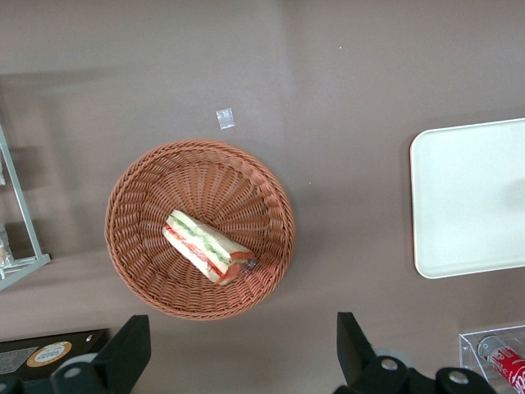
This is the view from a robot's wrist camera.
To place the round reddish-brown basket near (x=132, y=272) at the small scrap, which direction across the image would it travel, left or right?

Right

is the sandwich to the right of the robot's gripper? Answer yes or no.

No

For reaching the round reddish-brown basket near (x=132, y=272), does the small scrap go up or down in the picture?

Down

